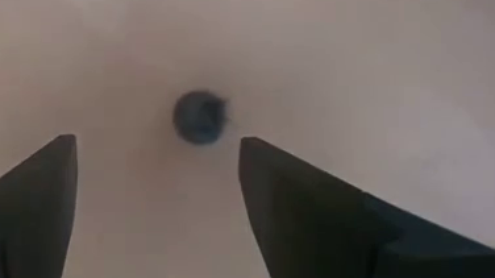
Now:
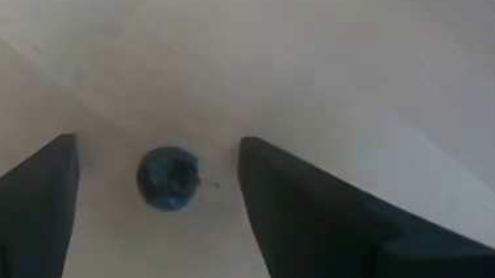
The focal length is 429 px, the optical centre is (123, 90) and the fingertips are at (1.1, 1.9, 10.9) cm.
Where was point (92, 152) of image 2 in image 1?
[138, 94]
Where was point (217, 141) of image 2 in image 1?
[242, 88]
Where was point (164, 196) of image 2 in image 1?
[196, 131]
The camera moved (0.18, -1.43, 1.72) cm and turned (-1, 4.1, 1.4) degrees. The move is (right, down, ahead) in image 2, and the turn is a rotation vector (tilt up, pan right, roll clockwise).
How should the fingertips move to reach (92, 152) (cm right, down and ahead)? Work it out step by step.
In image 1: (138, 94)
Lens distortion: small
With the camera's turn undone = (138, 94) rotated by (1, -4.1, -1.4) degrees = (107, 87)
Parallax in y = 87 - 152 = -65 px
Pixels from centre = 87 - 90 = -3 px
Depth = (focal length * move down - pixels from centre * move ahead) / parallax = (429 * (-1.43) - (-3) * 1.72) / (-65) = (-613.47 - (-5.16)) / (-65) = -608.31 / (-65) = 9.4 cm
Right of the camera = (x - centre x) * depth / focal length = (92 - 123) * 9.4 / 429 = -0.7 cm
Down from the camera = (y - centre y) * depth / focal length = (152 - 90) * 9.4 / 429 = 1.4 cm
Offset = (right, down, depth) - fingertips = (-0.7, 1.4, 9.4) - (1.1, 1.9, 10.9) = (-1.8, -0.5, -1.5) cm
Would the fingertips close on that exact spot? maybe
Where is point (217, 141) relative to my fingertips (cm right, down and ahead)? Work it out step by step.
In image 1: (242, 88)
Lens distortion: small
With the camera's turn undone = (242, 88) rotated by (1, -4.1, -1.4) degrees = (209, 78)
Parallax in y = 78 - 141 = -63 px
Pixels from centre = 78 - 90 = -12 px
Depth = (focal length * move down - pixels from centre * move ahead) / parallax = (429 * (-1.43) - (-12) * 1.72) / (-63) = (-613.47 - (-20.64)) / (-63) = -592.83 / (-63) = 9.4 cm
Right of the camera = (x - centre x) * depth / focal length = (217 - 123) * 9.4 / 429 = 2.1 cm
Down from the camera = (y - centre y) * depth / focal length = (141 - 90) * 9.4 / 429 = 1.1 cm
Offset = (right, down, depth) - fingertips = (2.1, 1.1, 9.4) - (1.1, 1.9, 10.9) = (1.0, -0.8, -1.5) cm
Would the fingertips close on that exact spot? maybe
